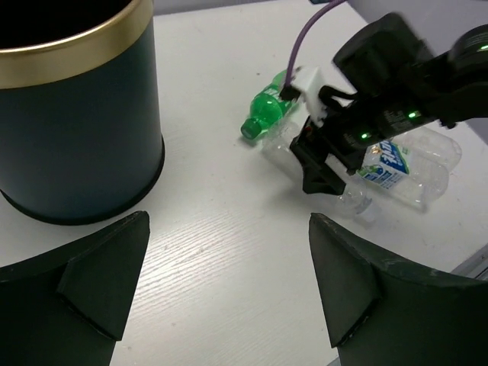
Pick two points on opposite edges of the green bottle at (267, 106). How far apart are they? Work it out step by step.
Real span ~ 5.9 cm
Edges: (256, 95), (280, 119)
Apparent span = sqrt((280 - 256)**2 + (119 - 95)**2) = 34 px
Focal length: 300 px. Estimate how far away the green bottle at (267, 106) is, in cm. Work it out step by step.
Distance = focal length * real span / apparent span = 300 * 5.9 / 34 = 52.1 cm
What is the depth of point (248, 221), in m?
0.447
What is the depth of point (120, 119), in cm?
28.5
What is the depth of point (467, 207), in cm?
54.1
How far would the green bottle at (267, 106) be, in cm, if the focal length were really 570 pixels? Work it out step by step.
Distance = focal length * real span / apparent span = 570 * 5.9 / 34 = 98.9 cm
